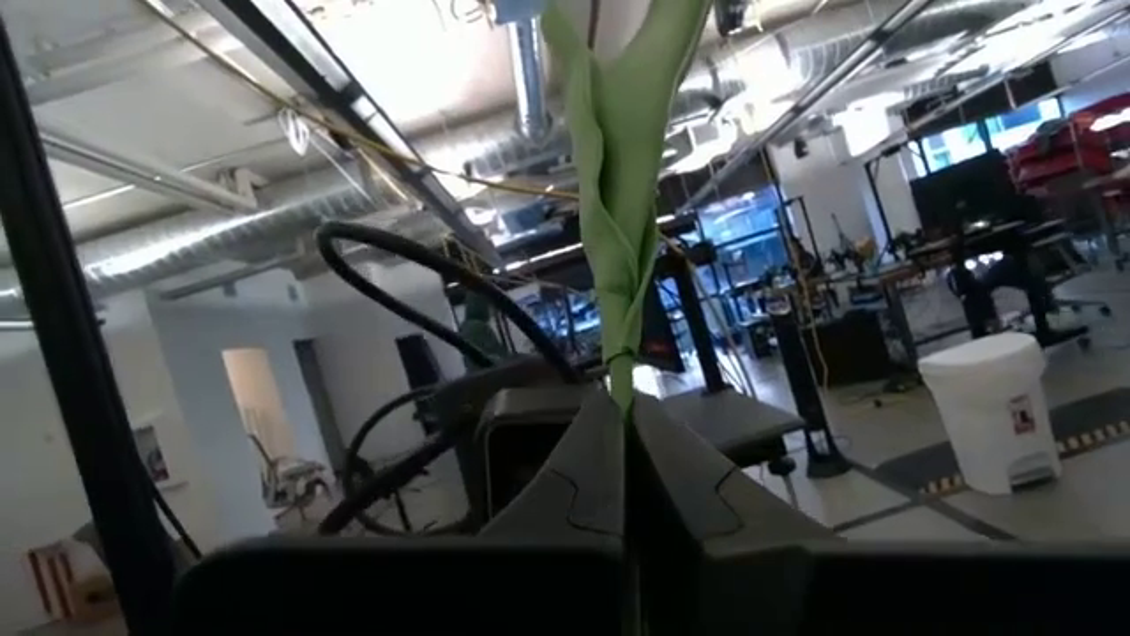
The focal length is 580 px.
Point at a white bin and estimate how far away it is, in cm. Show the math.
Position in the image: (982, 373)
Endpoints: (974, 342), (1024, 483)
Span in pixels = sqrt((1024 - 974)^2 + (483 - 342)^2) = 150 px
True span ≈ 64.9 cm
Depth = focal length * true span / span in pixels = 580 * 64.9 / 150 = 250.9 cm
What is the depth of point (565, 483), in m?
0.070
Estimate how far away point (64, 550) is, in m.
4.086
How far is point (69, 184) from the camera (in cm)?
374.5
